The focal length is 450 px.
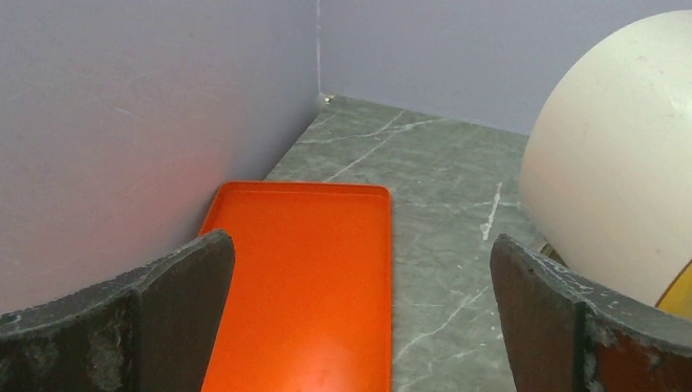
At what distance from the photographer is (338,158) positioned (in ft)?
1.980

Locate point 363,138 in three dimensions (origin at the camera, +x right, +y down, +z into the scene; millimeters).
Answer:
(25, -81, 637)

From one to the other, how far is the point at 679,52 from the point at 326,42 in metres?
0.491

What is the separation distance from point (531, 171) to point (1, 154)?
39.3 centimetres

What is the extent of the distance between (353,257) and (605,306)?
0.401 metres

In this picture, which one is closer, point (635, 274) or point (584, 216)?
point (635, 274)

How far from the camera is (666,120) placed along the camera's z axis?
0.276m

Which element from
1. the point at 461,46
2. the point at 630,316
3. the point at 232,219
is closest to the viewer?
the point at 630,316

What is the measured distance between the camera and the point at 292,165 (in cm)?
59.6

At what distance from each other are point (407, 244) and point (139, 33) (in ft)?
1.053

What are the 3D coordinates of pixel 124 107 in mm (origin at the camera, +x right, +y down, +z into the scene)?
(-181, -73, 382)

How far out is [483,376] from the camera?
0.381m

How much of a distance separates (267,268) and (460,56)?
386 mm

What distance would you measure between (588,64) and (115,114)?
1.236 ft

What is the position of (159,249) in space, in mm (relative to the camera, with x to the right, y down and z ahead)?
(-185, 54, 466)

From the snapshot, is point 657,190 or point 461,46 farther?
point 461,46

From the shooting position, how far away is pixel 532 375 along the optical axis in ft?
0.353

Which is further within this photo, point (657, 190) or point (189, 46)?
point (189, 46)

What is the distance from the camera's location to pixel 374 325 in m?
0.420

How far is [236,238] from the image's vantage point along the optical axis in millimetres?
505

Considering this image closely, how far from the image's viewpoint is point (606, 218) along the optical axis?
1.016 ft

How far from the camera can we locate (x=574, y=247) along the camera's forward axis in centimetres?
35.8

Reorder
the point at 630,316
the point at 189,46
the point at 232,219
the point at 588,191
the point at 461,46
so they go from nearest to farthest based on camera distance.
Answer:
the point at 630,316 < the point at 588,191 < the point at 189,46 < the point at 232,219 < the point at 461,46
